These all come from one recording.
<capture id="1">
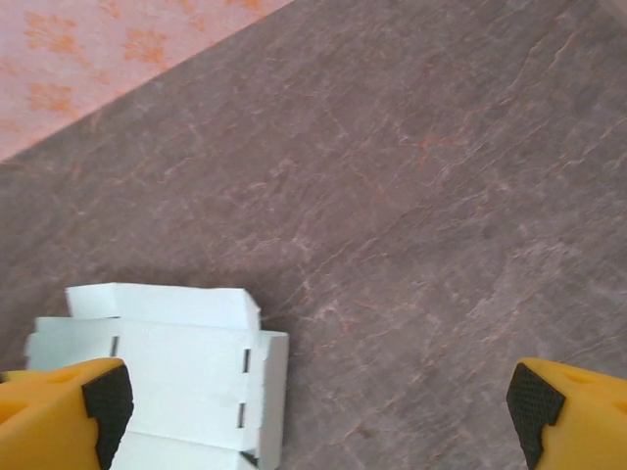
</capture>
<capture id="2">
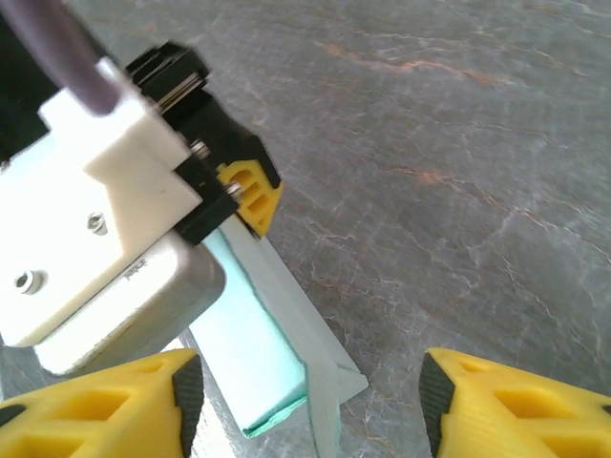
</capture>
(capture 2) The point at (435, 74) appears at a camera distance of 31.2 centimeters.
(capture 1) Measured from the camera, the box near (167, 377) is 35.3 centimeters away.
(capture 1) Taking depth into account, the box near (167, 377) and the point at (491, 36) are 45.8 centimeters apart.
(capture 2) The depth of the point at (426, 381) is 9.0 centimeters.
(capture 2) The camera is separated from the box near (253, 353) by 15.4 centimeters.
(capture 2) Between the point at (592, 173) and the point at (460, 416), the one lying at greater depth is the point at (592, 173).
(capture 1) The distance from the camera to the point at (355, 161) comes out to 37.8 centimeters.
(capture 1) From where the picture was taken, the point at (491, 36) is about 38.2 centimeters away.
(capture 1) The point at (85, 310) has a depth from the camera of 37.9 centimeters.
